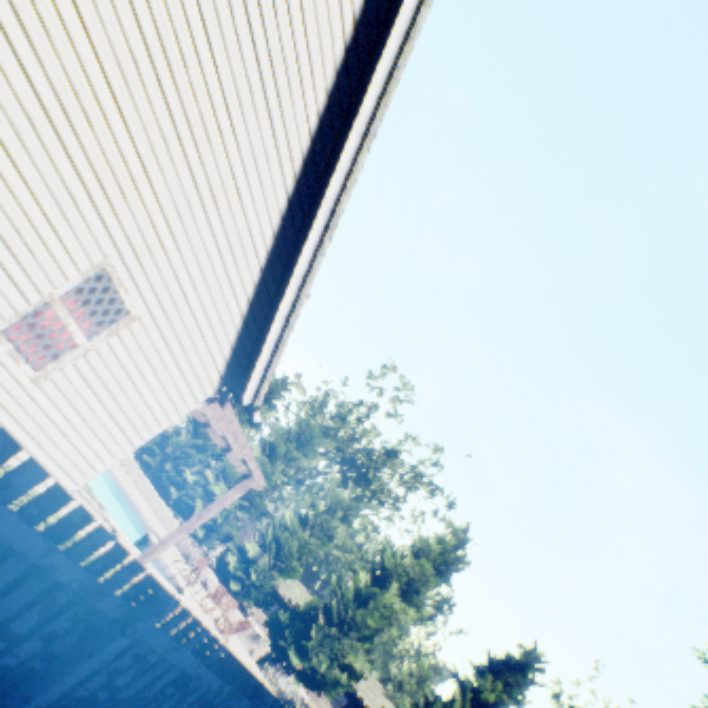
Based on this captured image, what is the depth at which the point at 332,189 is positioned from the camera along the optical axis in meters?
8.93

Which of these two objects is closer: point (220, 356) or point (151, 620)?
point (151, 620)

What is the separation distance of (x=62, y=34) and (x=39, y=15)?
243mm

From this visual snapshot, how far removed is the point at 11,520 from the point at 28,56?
5.16 m

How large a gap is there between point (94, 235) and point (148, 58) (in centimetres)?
184

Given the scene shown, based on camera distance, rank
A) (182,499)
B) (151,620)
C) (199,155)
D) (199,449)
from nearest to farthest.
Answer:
(151,620)
(199,155)
(182,499)
(199,449)

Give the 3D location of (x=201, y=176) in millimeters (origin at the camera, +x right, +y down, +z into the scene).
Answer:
(-1790, -1969, 8010)

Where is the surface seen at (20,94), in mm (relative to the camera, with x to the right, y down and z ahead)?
(-3042, -2304, 6226)

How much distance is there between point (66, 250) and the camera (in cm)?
733

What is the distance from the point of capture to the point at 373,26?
8.51 meters

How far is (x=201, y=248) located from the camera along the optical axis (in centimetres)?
857

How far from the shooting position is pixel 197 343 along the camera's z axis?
9.42 m

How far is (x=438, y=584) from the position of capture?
3732 centimetres

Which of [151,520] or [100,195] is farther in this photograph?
[151,520]

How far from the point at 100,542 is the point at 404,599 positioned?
35.7 metres

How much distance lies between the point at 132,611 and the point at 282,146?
6456 millimetres

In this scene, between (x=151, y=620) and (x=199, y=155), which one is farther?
(x=199, y=155)

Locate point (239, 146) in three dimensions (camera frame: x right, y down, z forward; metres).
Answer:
(-1.37, -2.30, 8.15)

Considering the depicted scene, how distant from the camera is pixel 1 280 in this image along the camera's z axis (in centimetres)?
698

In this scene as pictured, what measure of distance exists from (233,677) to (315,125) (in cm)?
648

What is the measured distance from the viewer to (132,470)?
38.7 metres

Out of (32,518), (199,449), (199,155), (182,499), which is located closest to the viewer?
(32,518)

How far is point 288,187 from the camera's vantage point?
29.4ft
